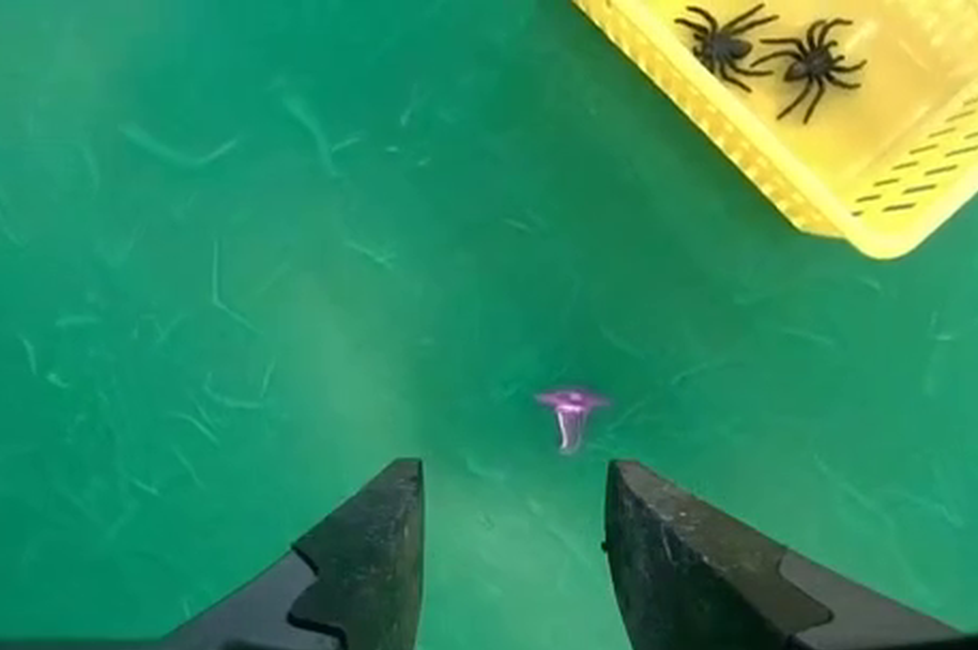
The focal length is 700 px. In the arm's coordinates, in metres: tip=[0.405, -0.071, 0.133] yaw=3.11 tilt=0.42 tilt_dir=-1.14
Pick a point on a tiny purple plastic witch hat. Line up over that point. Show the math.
Tiny purple plastic witch hat: pixel (570, 413)
Where the gripper would land: (575, 441)
Error right in the image ≈ -0.002 m
Error up in the image ≈ 0.010 m
Image right, in the arm's axes = (cos(yaw), sin(yaw)) = (cos(3.11), sin(3.11)) = (-1.000, 0.032)
Image up, in the arm's axes = (-sin(yaw), cos(yaw)) = (-0.032, -1.000)
Move = error right · image right + error up · image up = -0.002 · (-1.000, 0.032) + 0.010 · (-0.032, -1.000) = (0.002, -0.010) m
Target = tip + move = (0.405, -0.071) + (0.002, -0.010) = (0.407, -0.081) m
Distance to move = √(0.002² + (-0.010)²) = 0.010 m
Lined up before the move (within 0.02 m)? 0.010 < 0.02, so yes
